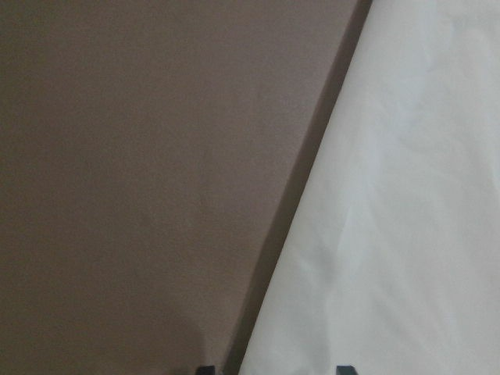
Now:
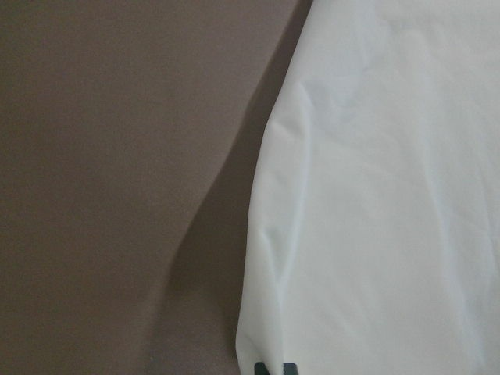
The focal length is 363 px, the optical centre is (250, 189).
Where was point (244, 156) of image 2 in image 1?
[310, 164]
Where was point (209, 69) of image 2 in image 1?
[272, 72]
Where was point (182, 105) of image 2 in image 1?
[245, 111]
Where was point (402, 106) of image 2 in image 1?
[469, 108]
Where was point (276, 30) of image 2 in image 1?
[338, 30]
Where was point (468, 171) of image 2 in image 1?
out of view
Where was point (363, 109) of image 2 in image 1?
[430, 112]
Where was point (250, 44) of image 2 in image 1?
[312, 46]
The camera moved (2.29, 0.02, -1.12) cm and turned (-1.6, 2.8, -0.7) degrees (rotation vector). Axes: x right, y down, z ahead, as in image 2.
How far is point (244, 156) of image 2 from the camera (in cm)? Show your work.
Match in image 1: (310, 164)
Lens distortion: small
Corrected for the turn = (310, 164) rotated by (1.6, -2.8, 0.7) degrees = (292, 155)
Parallax in x = 292 − 244 = 48 px
Pixels from centre = 292 − 250 = 42 px
Depth = (focal length × move right − pixels from centre × move ahead) ÷ parallax = (363 × 2.29 − 42 × (-1.12)) ÷ 48 = (831.27 − (-47.04)) ÷ 48 = 878.31 ÷ 48 = 18.3 cm
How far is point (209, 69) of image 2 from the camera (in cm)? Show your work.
Match in image 1: (272, 72)
Lens distortion: small
Corrected for the turn = (272, 72) rotated by (1.6, -2.8, 0.7) degrees = (256, 61)
Parallax in x = 256 − 209 = 47 px
Pixels from centre = 256 − 250 = 6 px
Depth = (focal length × move right − pixels from centre × move ahead) ÷ parallax = (363 × 2.29 − 6 × (-1.12)) ÷ 47 = (831.27 − (-6.72)) ÷ 47 = 837.99 ÷ 47 = 17.8 cm
